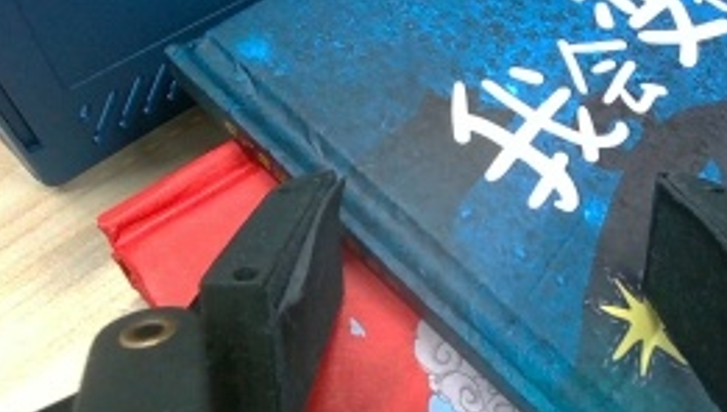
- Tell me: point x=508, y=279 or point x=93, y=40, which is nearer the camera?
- Point x=508, y=279.
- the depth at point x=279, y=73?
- Approximately 4.2 in.
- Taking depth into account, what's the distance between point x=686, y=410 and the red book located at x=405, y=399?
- Approximately 1.7 in.
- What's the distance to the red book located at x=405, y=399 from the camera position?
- Approximately 4.0 in.
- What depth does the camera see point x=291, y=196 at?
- Approximately 3.4 in.
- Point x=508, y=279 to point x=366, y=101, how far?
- Approximately 1.5 in.
